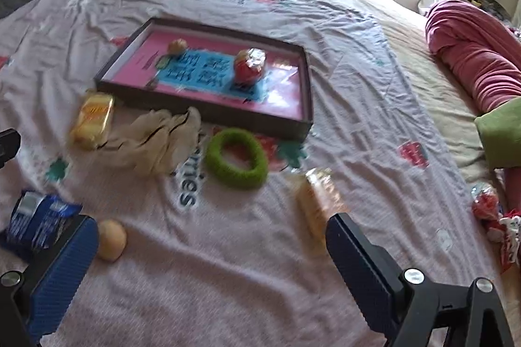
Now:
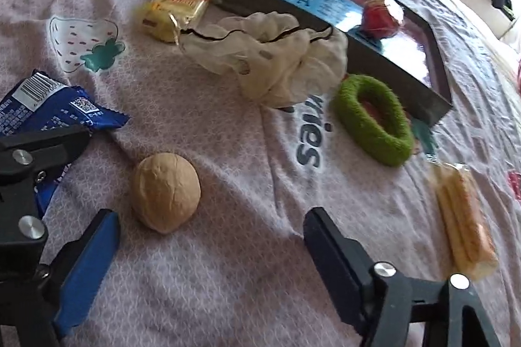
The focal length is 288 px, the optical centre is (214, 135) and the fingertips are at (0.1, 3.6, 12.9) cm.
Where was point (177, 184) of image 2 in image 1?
[112, 235]
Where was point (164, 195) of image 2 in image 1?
[107, 242]
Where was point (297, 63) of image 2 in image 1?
[165, 148]
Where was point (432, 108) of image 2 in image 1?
[296, 129]
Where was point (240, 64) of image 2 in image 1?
[129, 162]
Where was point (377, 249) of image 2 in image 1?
[239, 244]
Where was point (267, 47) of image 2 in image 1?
[142, 148]
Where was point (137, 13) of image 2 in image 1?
[69, 135]
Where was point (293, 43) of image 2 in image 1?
[157, 140]
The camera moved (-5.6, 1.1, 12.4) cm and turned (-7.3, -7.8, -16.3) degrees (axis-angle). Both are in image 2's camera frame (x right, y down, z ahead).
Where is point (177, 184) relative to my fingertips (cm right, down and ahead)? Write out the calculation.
In image 1: (112, 235)
Lens distortion: too large to triangulate
Depth by eye ≈ 11.7 cm
Right of the camera = (x − centre x) × depth ÷ focal length = (177 − 214) × 11.7 ÷ 288 = -1.5 cm
Down from the camera = (y − centre y) × depth ÷ focal length = (184 − 135) × 11.7 ÷ 288 = 2.0 cm
Offset = (right, down, depth) − fingertips = (-1.5, 2.0, 11.7) − (0.1, 3.6, 12.9) = (-1.6, -1.6, -1.2) cm
Between the fingers? no
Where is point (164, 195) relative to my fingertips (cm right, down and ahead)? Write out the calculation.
In image 1: (107, 242)
Lens distortion: too large to triangulate
Depth by eye ≈ 11.5 cm
Right of the camera = (x − centre x) × depth ÷ focal length = (164 − 214) × 11.5 ÷ 288 = -2.0 cm
Down from the camera = (y − centre y) × depth ÷ focal length = (195 − 135) × 11.5 ÷ 288 = 2.4 cm
Offset = (right, down, depth) − fingertips = (-2.0, 2.4, 11.5) − (0.1, 3.6, 12.9) = (-2.1, -1.2, -1.4) cm
Between the fingers? maybe
